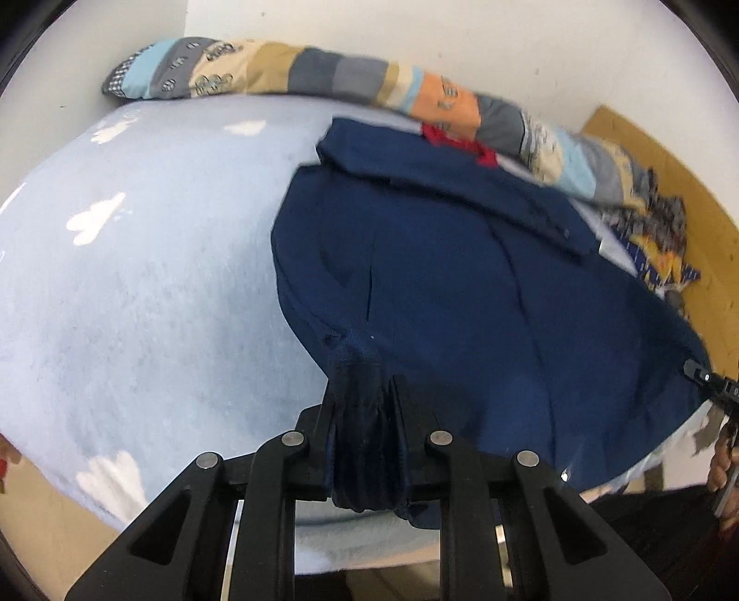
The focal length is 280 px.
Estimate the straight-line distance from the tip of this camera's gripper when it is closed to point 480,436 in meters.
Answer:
0.09

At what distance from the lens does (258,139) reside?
34.5 centimetres

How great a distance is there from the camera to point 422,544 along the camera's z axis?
4.84 inches

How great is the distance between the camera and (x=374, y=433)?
0.09 m

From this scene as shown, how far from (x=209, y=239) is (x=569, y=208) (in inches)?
24.94

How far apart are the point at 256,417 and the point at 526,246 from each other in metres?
0.35

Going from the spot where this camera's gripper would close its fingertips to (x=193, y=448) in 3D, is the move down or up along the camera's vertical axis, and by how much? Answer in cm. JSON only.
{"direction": "down", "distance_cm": 4.0}

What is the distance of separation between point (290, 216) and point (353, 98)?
0.53 meters

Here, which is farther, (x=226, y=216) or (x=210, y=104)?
(x=210, y=104)

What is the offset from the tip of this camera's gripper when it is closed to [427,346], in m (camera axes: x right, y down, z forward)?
(0.042, -0.009, 0.064)

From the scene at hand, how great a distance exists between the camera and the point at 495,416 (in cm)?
17.3

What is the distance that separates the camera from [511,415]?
0.18m

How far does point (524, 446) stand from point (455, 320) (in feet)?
0.37

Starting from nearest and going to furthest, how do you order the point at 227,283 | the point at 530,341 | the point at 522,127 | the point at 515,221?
the point at 227,283 < the point at 530,341 < the point at 515,221 < the point at 522,127

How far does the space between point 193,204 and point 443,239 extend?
0.825ft

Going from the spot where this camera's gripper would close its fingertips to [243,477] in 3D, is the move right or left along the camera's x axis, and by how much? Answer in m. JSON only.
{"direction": "left", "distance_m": 0.034}

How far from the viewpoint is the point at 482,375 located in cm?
19.2

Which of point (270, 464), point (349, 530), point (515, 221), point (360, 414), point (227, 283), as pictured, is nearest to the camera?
point (270, 464)

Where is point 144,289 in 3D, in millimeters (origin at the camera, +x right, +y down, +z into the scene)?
(-165, -16, 164)

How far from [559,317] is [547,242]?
0.16 meters

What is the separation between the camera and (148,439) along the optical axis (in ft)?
0.37

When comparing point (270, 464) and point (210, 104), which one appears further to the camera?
point (210, 104)

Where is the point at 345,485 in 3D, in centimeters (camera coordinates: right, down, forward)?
(-0.7, 6.0, 8.4)

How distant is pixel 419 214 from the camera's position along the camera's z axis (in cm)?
27.7

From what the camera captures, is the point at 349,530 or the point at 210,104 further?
the point at 210,104

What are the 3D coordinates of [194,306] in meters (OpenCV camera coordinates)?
(-0.117, -0.002, 0.168)

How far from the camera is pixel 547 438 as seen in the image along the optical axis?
0.529ft
